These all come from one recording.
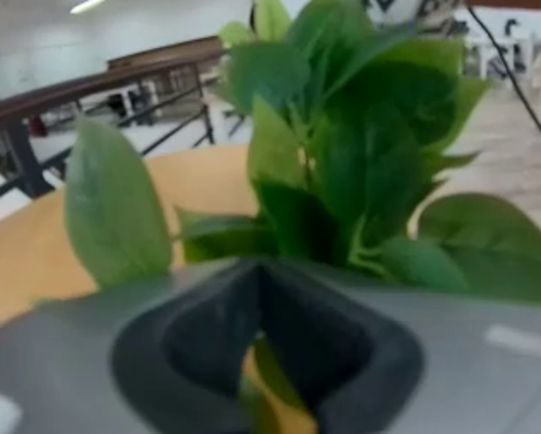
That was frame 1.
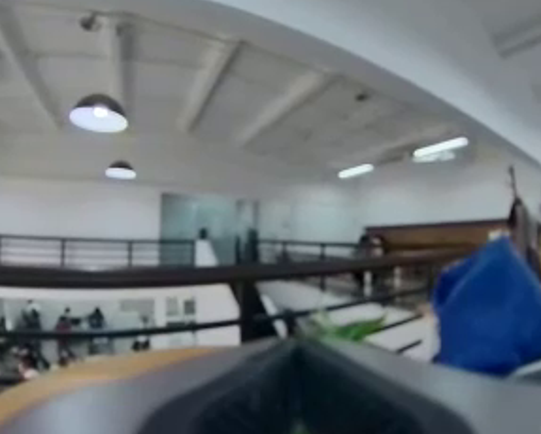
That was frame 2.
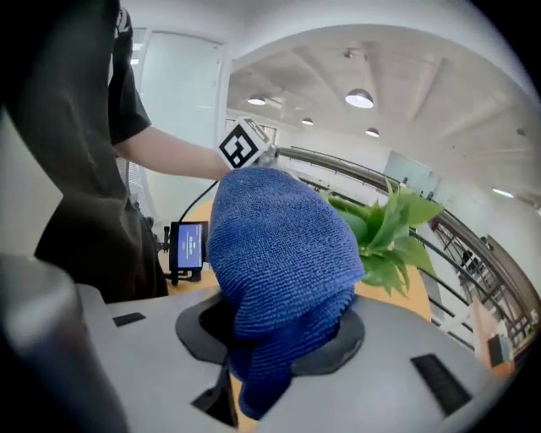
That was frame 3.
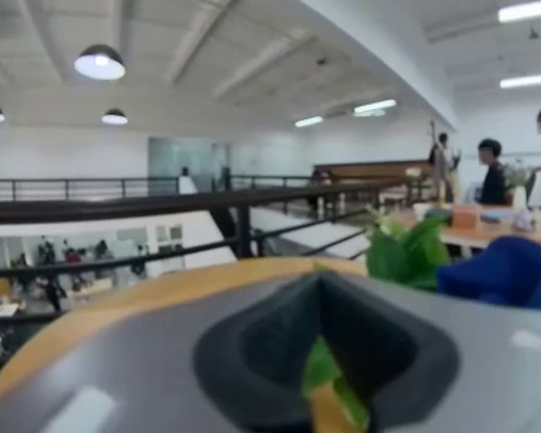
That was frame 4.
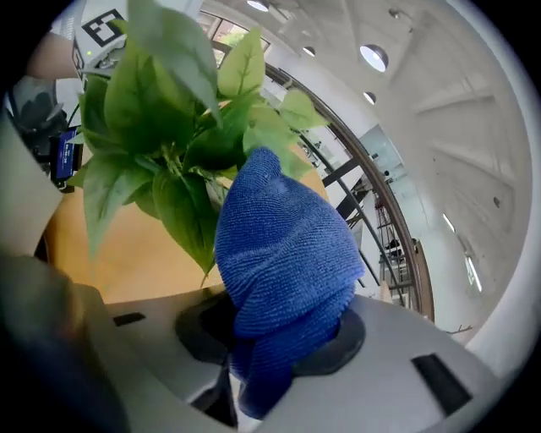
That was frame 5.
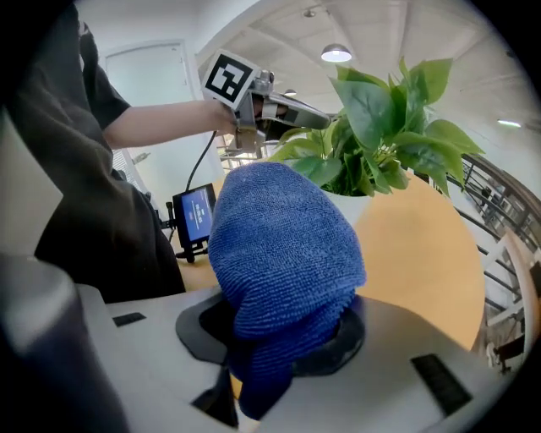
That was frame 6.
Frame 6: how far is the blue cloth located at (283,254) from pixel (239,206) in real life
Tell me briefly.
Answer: About 0.04 m.
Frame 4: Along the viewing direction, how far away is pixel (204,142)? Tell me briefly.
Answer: Roughly 5.58 m.
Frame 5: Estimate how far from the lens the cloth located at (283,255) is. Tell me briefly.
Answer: It's roughly 0.06 m from the lens.
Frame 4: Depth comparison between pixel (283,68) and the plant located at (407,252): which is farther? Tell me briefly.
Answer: Pixel (283,68), it's more distant.
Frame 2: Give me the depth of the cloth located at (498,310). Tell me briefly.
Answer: Estimated at 0.15 m.
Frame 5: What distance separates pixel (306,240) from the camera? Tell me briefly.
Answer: 0.07 m.
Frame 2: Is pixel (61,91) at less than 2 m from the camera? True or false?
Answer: false
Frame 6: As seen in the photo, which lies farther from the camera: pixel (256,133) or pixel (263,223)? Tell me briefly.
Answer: Pixel (256,133) is the farther one.
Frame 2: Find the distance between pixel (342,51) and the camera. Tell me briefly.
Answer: 1.41 m.
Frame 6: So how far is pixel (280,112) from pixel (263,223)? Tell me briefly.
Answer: I'd say 0.17 m.
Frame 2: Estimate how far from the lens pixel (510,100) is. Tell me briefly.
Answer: 2.47 m, roughly.
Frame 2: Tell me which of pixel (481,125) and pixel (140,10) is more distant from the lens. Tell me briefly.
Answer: Pixel (481,125) is further away.
